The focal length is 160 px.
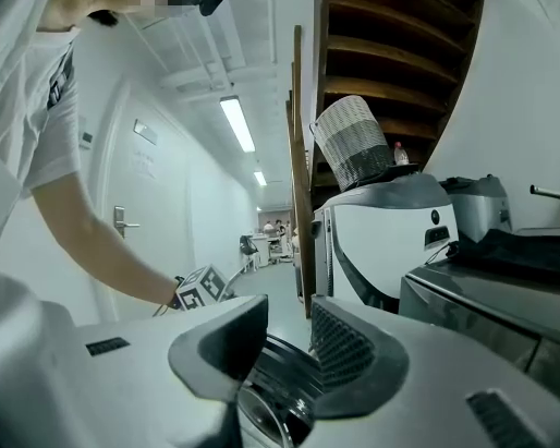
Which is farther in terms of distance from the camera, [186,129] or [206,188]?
[206,188]

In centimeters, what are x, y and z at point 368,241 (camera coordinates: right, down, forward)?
(30.0, 6.2, 51.2)

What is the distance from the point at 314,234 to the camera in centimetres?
96.3

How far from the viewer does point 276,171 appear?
396.6 centimetres

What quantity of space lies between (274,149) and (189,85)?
2004 mm

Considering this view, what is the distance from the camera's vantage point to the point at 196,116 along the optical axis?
1839mm

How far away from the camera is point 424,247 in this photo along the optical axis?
0.423 metres

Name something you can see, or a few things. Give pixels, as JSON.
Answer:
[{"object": "door", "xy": [275, 387]}]

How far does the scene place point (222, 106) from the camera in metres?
1.438

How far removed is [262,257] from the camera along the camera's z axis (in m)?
3.878

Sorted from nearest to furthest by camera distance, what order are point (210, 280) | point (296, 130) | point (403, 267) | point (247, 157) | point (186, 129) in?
point (210, 280) → point (403, 267) → point (296, 130) → point (186, 129) → point (247, 157)

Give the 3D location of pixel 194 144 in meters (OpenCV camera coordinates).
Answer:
(-1.104, -0.997, 1.848)

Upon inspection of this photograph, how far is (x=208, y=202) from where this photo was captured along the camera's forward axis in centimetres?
223.4

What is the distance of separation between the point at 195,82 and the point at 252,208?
119.93 inches

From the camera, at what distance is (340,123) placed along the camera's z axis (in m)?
0.692

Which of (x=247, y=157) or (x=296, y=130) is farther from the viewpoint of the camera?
(x=247, y=157)

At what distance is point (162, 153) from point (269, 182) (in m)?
2.768

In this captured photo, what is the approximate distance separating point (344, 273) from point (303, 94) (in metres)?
1.422
